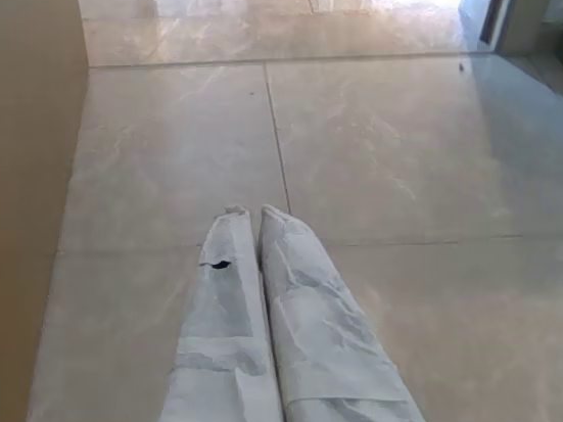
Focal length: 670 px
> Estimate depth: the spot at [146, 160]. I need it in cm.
Depth: 128.4 cm.
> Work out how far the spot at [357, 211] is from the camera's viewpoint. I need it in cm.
Maybe 120.2 cm.
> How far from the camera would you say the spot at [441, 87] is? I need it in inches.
Maybe 60.3 in.
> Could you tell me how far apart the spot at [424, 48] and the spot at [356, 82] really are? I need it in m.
Around 0.233 m, point to point.
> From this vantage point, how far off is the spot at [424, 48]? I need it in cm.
Close to 166.2 cm.
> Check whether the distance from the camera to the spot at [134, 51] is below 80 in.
yep
